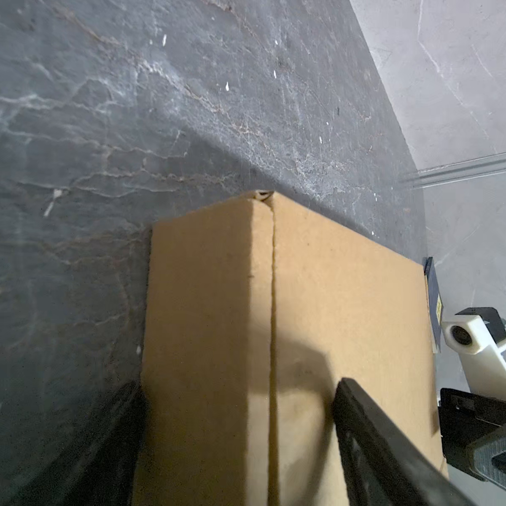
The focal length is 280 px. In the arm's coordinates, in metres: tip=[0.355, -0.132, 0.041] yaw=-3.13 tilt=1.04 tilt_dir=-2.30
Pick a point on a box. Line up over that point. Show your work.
Box: pixel (286, 306)
Where the gripper would land: (237, 403)
Gap right in the picture ≈ 0.004 m
Gap up in the picture ≈ 0.029 m
Picture right, in the arm's axes = (cos(yaw), sin(yaw)) = (cos(-3.13), sin(-3.13)) = (-1.000, -0.012)
Picture up, in the arm's axes = (-sin(yaw), cos(yaw)) = (0.012, -1.000)
Move = gap right · picture right + gap up · picture up = 0.004 · (-1.000, -0.012) + 0.029 · (0.012, -1.000) = (-0.004, -0.029) m
Target = tip + move = (0.355, -0.132) + (-0.004, -0.029) = (0.351, -0.161) m
Length of the move = √((-0.004)² + (-0.029)²) = 0.029 m
Lined up already (within 0.02 m)? 0.029 ≥ 0.02, so no
